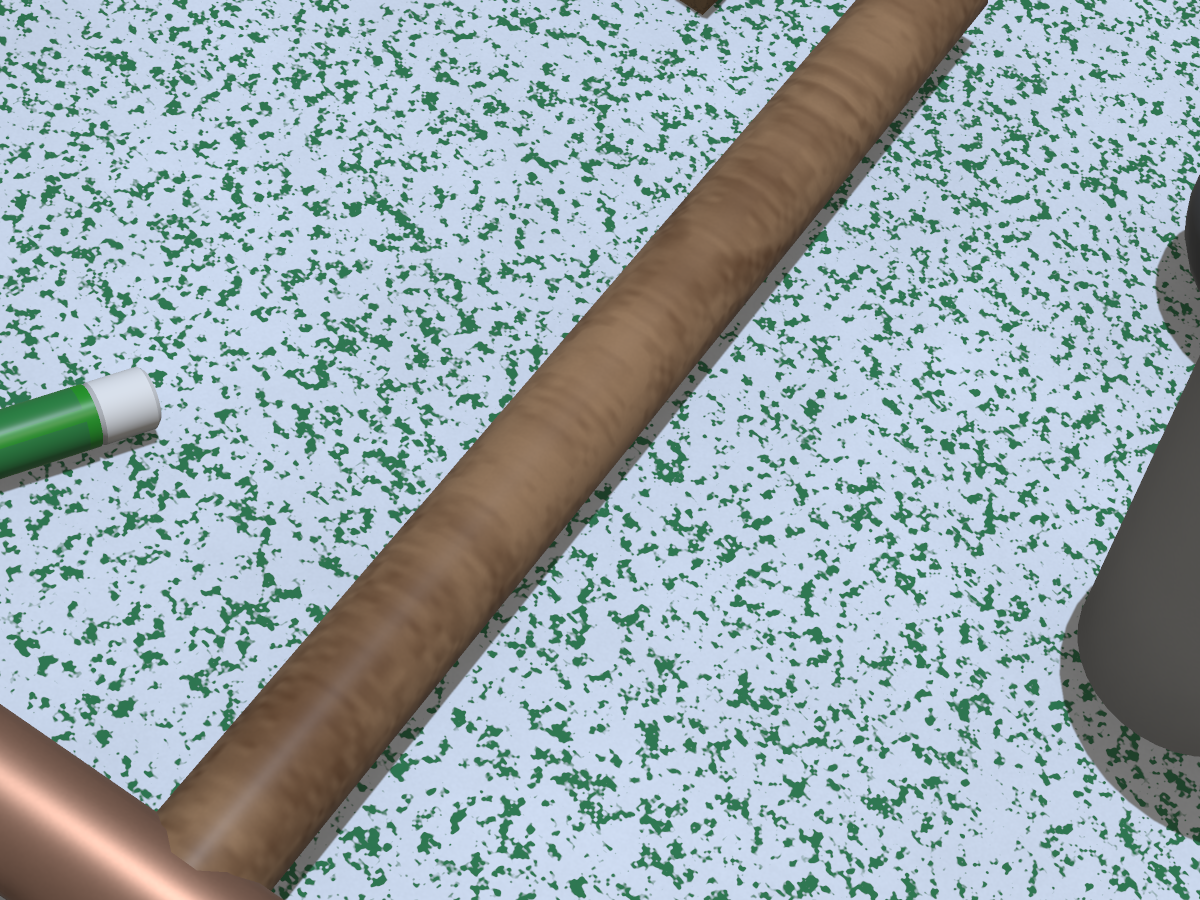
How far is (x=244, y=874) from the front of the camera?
0.448 metres

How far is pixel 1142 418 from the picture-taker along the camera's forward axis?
22.46 inches

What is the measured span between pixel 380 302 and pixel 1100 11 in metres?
0.208

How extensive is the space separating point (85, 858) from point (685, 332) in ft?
0.551

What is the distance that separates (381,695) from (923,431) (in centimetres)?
14.8

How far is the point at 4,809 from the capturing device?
0.442 meters

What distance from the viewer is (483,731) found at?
19.55 inches

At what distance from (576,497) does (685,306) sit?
51mm

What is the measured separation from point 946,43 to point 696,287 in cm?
10.7

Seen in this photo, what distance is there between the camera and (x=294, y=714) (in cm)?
46.2

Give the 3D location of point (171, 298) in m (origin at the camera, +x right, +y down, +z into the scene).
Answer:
(-0.089, -0.032, 0.540)

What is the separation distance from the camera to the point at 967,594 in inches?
21.08

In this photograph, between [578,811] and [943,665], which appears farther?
[943,665]

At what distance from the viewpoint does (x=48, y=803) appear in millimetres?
443

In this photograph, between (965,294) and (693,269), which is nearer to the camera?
(693,269)

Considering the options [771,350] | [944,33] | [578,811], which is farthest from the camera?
[944,33]

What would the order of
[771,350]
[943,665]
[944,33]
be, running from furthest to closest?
[944,33] > [771,350] > [943,665]

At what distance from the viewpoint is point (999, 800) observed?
0.509m

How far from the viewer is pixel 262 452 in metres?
0.523

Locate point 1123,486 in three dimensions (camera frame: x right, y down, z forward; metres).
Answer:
(0.113, 0.008, 0.559)

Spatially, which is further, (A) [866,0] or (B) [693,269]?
(A) [866,0]

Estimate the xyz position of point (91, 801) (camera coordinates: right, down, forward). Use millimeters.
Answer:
(-87, 60, 445)
